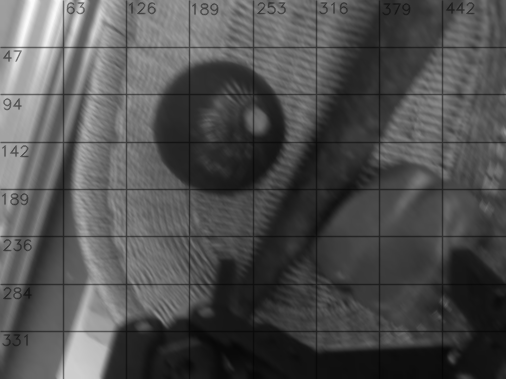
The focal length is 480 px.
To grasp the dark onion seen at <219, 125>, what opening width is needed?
Approximately 80 mm
